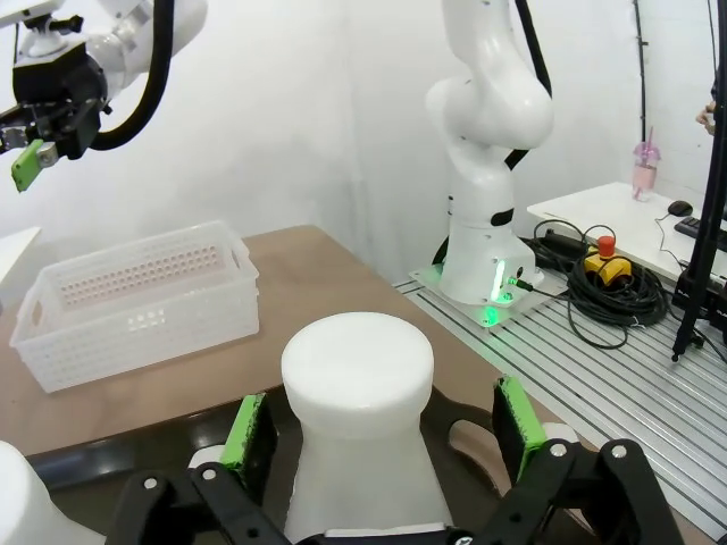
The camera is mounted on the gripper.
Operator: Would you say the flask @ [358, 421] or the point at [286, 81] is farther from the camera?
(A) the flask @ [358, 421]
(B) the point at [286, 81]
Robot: B
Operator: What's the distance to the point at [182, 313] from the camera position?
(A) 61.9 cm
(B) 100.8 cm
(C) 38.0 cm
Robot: C
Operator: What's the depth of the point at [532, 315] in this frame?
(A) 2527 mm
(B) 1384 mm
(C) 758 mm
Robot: C
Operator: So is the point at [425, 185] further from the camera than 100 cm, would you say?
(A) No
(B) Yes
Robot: B
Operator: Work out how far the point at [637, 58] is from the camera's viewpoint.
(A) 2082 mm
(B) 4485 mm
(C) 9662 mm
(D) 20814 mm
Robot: A
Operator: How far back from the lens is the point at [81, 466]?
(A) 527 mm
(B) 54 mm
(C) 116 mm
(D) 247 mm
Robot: D
